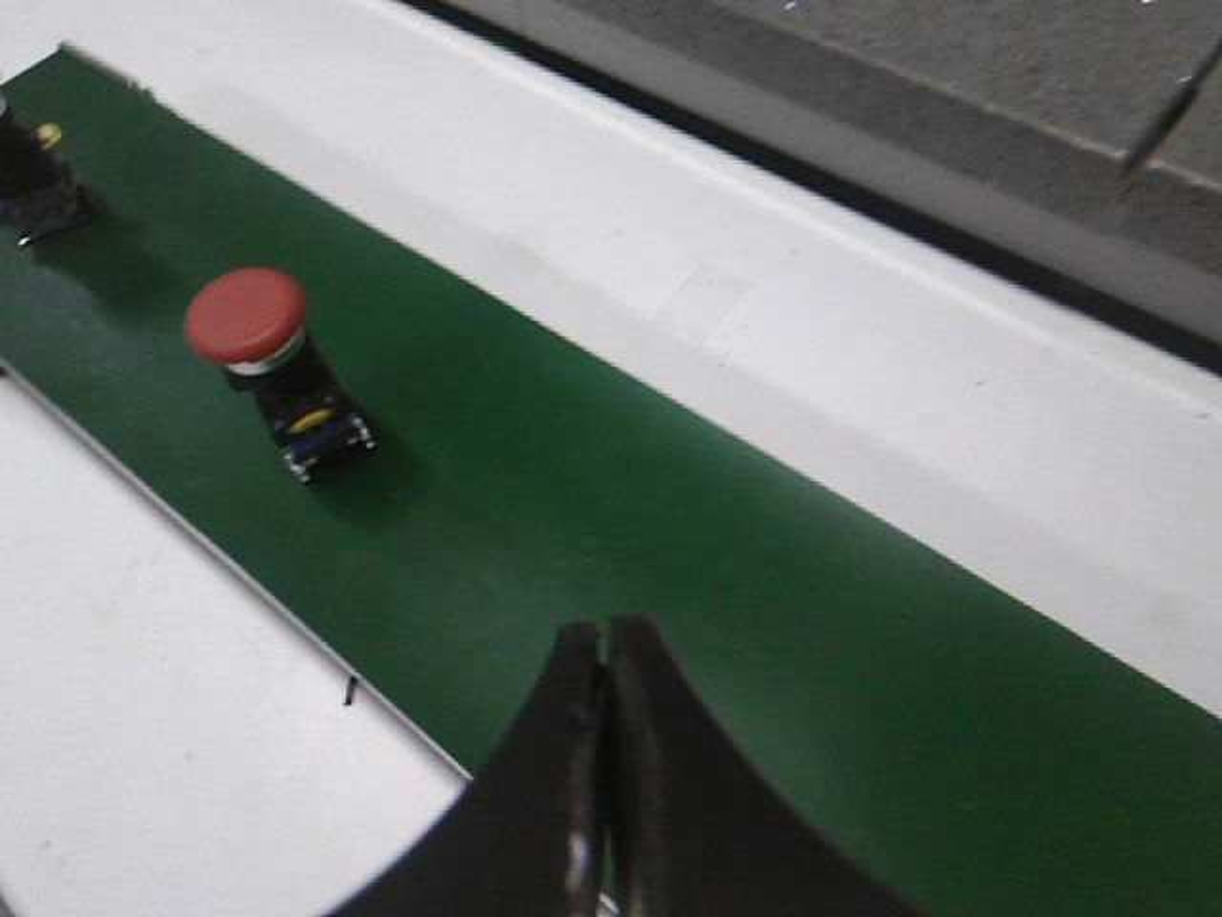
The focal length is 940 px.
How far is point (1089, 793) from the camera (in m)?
0.260
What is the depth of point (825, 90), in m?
0.442
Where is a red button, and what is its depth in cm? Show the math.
Location: (249, 314)
Edges: (188, 316), (304, 316)
Span in pixels = 304 - 188 = 116 px
True span ≈ 3.6 cm
Distance from the camera = focal length * true span / span in pixels = 940 * 3.6 / 116 = 29.2 cm
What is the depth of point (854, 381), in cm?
43.1
